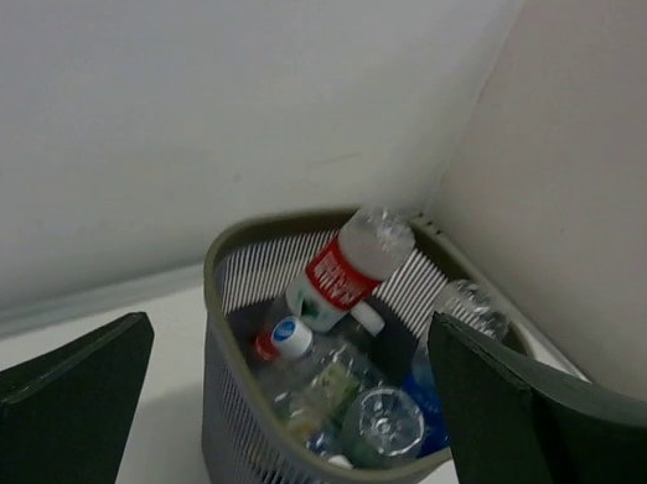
<question>Estimate depth: the spot at (423, 327).</question>
<answer>0.518 metres.</answer>
<question>Estimate depth: the spot at (14, 386).</question>
<answer>0.085 metres.</answer>
<question>Estimate depth: the spot at (144, 9).</question>
<answer>0.527 metres.</answer>
